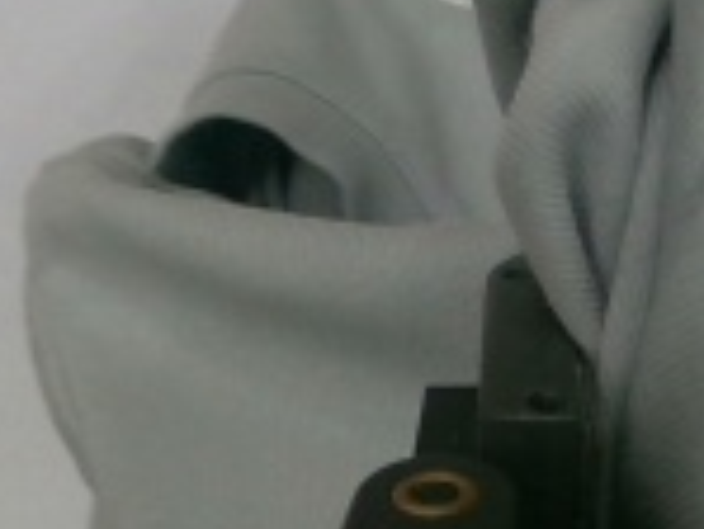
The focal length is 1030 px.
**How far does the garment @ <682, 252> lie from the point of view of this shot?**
82 mm

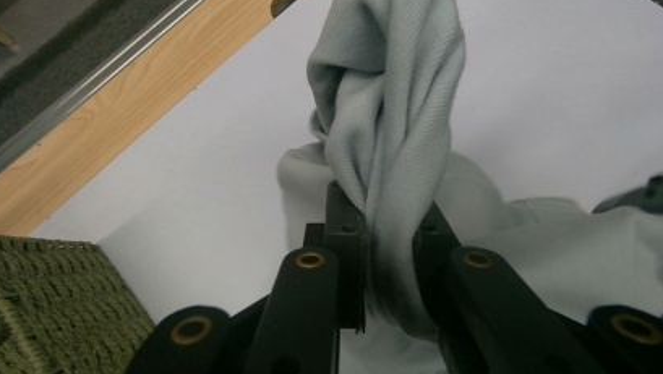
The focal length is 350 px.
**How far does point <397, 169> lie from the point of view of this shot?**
83 mm

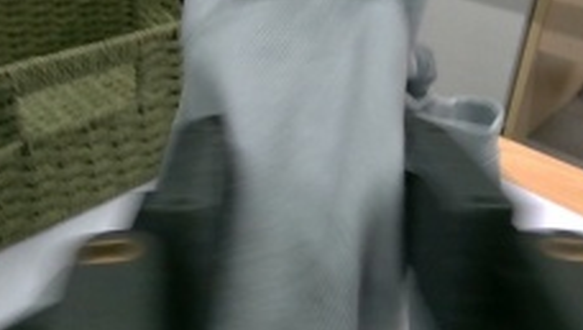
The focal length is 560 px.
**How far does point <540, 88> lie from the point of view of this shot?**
1551 mm

